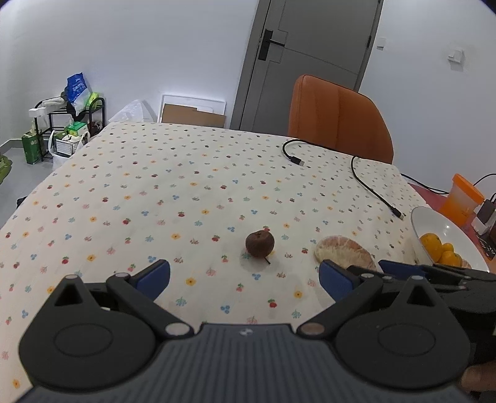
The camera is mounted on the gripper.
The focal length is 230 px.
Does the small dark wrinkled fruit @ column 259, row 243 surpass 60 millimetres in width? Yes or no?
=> No.
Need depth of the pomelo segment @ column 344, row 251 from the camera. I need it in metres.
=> 0.211 metres.
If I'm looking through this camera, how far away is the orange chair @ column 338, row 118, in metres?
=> 0.627 metres.
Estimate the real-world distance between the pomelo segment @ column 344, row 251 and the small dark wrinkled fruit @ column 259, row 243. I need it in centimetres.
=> 8.8 centimetres.
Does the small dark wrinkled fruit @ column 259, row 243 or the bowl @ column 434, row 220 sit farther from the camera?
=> The bowl.
